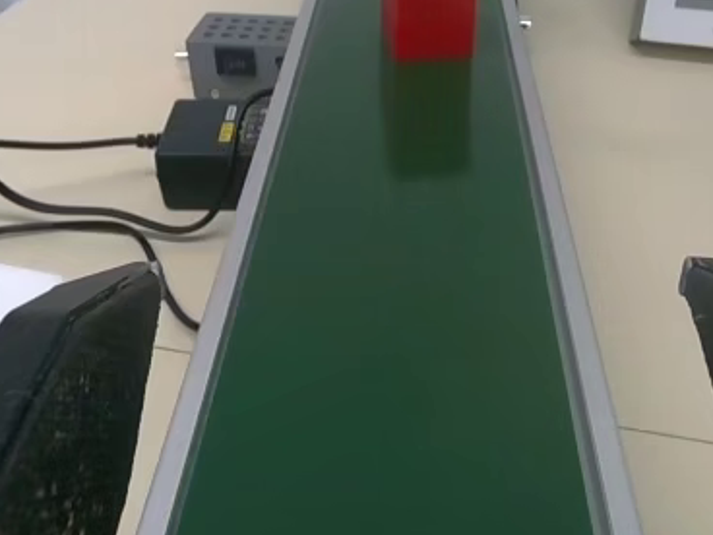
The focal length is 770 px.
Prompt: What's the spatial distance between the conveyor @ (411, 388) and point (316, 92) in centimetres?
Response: ~14.8 cm

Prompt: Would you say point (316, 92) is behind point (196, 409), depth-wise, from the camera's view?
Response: yes

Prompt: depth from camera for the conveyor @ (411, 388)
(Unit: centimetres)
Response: ~18.1 cm

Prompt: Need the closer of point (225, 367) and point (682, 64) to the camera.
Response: point (225, 367)

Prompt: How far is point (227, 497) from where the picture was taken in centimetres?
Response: ~16.0 cm

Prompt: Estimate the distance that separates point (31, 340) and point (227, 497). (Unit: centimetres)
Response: ~9.6 cm

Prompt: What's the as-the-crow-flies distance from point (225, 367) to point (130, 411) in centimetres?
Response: ~9.6 cm

